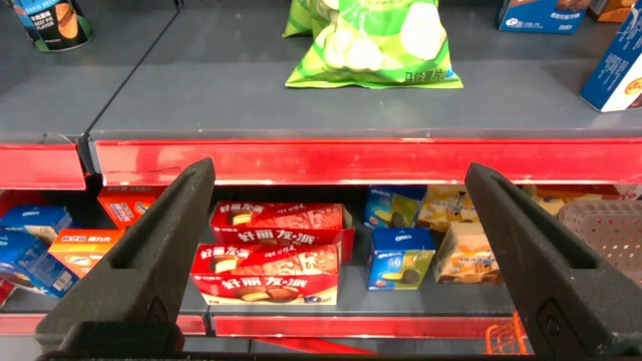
(1) Compare the depth of pixel (464,152) and pixel (156,286). Which is farther? Return JSON.
Solution: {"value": "pixel (464,152)"}
(2) Pixel (282,70) is less than 200 millimeters from camera, true? Return JSON.
Solution: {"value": false}
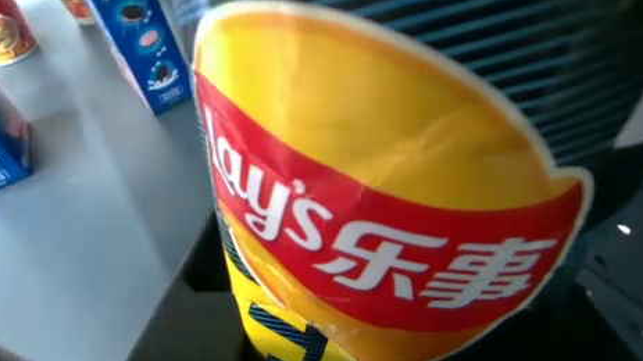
(3) Compare the depth of pixel (90,256) and pixel (165,346). Which is farther? Return JSON.
Solution: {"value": "pixel (90,256)"}
(4) Pixel (89,357) is less than 100 millimeters from camera, true? Return JSON.
Solution: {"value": false}
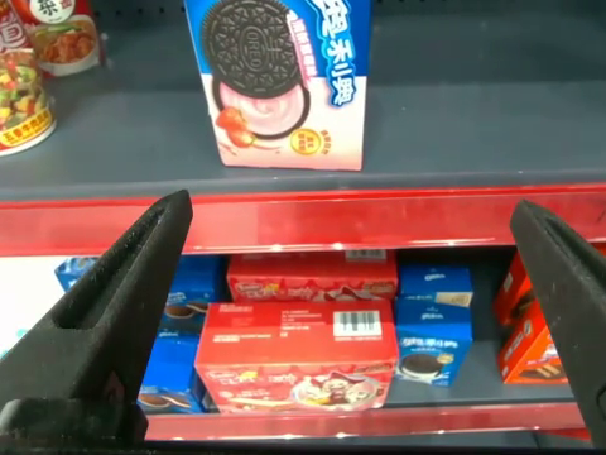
(5) Compare the depth of pixel (263,86) and pixel (577,359). Which is farther? Return JSON.
Solution: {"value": "pixel (263,86)"}
(6) Pixel (540,252) is less than 59 millimeters from camera, true? Return JSON.
Solution: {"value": false}
